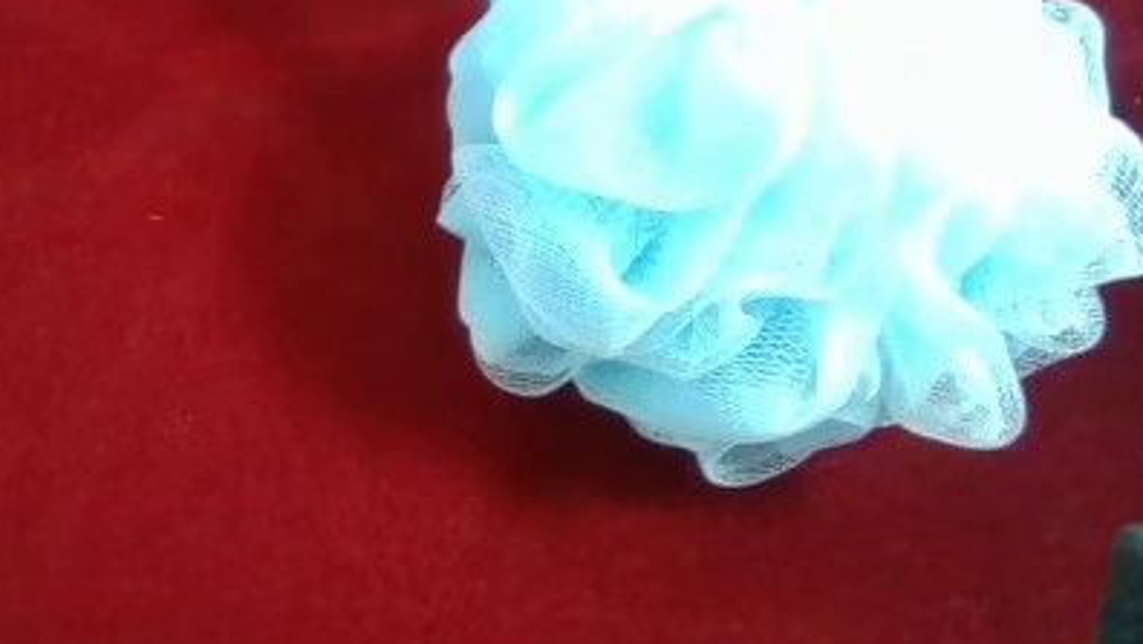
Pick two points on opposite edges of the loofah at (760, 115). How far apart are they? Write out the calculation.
Actual span ≈ 13.1 cm
Edges: (454, 160), (1102, 65)
Apparent span = √((1102 − 454)² + (160 − 65)²) = 655 px
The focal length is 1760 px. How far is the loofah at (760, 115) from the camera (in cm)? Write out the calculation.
Depth = focal length × actual span / apparent span = 1760 × 13.1 / 655 = 35.2 cm
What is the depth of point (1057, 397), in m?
0.416
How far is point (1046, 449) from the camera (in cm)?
40.8
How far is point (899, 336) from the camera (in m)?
0.340
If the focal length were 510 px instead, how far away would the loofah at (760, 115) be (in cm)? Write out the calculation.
Depth = focal length × actual span / apparent span = 510 × 13.1 / 655 = 10.2 cm
